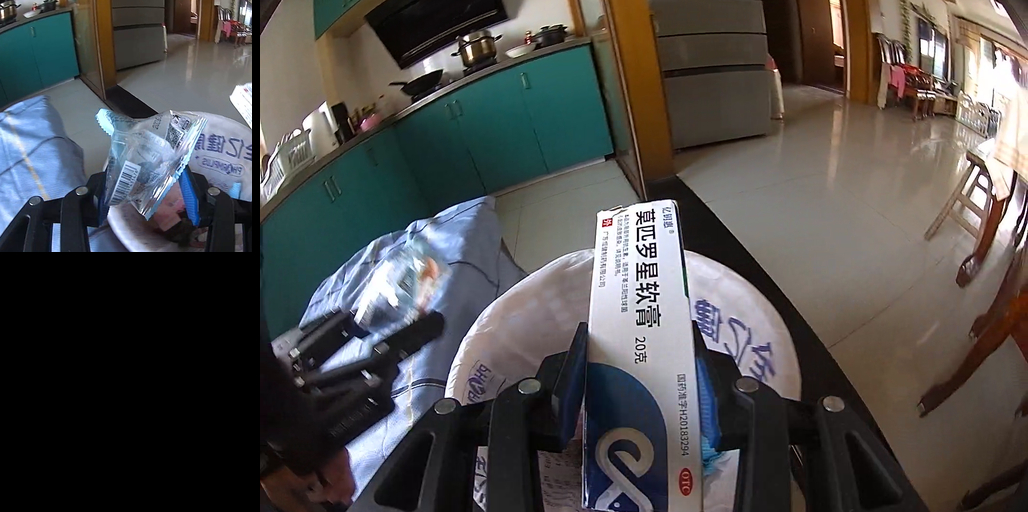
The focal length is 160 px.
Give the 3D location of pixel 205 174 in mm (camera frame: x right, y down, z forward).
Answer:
(176, 110, 323)

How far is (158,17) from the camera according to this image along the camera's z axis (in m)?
1.561

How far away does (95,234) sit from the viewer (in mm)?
141

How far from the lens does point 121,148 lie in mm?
99

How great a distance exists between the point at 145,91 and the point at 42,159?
124.9 centimetres

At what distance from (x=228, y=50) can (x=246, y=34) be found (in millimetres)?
1436

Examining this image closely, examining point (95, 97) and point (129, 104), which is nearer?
point (129, 104)

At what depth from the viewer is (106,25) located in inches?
43.22

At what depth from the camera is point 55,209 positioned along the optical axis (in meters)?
0.072

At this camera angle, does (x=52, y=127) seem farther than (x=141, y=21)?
No

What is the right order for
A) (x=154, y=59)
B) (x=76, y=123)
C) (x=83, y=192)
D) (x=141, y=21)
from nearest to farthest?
(x=83, y=192) → (x=76, y=123) → (x=141, y=21) → (x=154, y=59)

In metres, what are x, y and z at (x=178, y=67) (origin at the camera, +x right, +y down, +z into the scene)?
(0.614, -0.702, 1.792)

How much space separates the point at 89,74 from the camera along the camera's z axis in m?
1.394

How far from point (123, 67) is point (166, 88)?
0.600 meters

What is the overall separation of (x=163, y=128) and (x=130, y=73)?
5.604ft

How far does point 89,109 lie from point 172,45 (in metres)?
2.327

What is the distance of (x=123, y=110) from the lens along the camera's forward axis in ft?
3.816

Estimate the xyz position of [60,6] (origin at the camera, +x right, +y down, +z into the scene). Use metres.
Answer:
(-0.837, -1.368, 1.413)

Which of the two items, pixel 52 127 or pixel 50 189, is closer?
pixel 50 189

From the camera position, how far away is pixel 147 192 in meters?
0.103

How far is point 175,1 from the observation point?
3412 millimetres

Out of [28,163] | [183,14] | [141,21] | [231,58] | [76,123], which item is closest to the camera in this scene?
[28,163]

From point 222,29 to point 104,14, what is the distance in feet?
10.858
